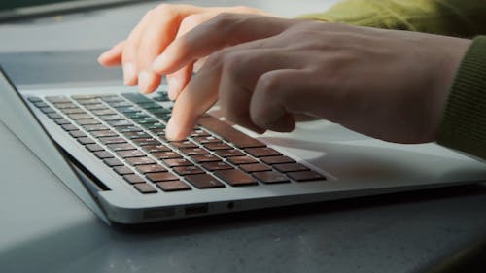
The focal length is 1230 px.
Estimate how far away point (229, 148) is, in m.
0.79
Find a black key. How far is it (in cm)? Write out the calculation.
Pixel: (228, 132)
Edges: (199, 119), (263, 146)
Span in the image = sqrt((263 - 199)^2 + (146 - 119)^2) = 69 px
Actual span ≈ 4.7 cm
Depth = focal length * actual span / span in the image = 1230 * 4.7 / 69 = 83.8 cm
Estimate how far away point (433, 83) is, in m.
0.75
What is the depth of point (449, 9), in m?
1.00
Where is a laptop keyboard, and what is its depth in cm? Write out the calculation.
Pixel: (161, 156)
Edges: (27, 98), (322, 177)
Span in the image = sqrt((322 - 27)^2 + (177 - 98)^2) = 305 px
Actual span ≈ 19.4 cm
Depth = focal length * actual span / span in the image = 1230 * 19.4 / 305 = 78.2 cm
